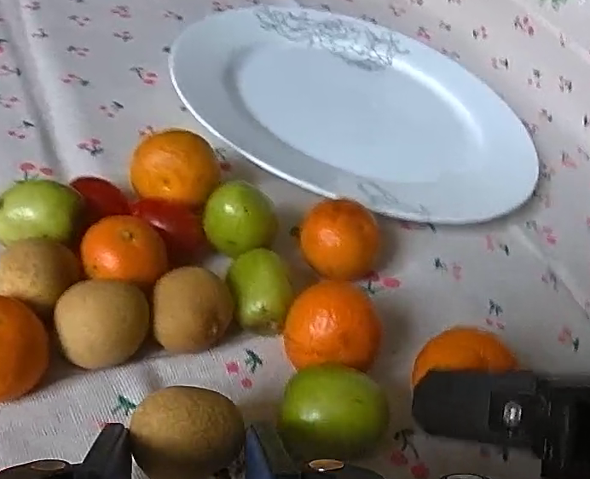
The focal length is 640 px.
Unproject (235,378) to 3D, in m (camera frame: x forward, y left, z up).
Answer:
(0.201, 0.019, -0.044)

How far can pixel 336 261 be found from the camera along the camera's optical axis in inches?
9.18

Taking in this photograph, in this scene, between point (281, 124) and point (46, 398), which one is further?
point (281, 124)

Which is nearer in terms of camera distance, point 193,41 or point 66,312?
point 66,312

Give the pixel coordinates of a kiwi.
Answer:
(186, 434)

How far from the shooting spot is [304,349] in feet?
0.640

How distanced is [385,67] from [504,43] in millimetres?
125

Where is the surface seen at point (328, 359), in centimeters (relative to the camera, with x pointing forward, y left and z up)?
(19.3, -1.1, -3.6)

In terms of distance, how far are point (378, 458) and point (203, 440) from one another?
0.240 feet

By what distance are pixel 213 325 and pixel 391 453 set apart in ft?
0.231

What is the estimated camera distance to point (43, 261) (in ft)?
0.623

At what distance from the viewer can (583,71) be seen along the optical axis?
0.401 metres

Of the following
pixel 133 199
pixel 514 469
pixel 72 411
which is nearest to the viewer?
pixel 72 411

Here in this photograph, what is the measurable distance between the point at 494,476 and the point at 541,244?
0.140 metres

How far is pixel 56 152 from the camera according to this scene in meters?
0.265

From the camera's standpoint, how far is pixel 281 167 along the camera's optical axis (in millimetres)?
267

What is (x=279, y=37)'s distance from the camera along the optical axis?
378 mm

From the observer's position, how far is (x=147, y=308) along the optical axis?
193mm
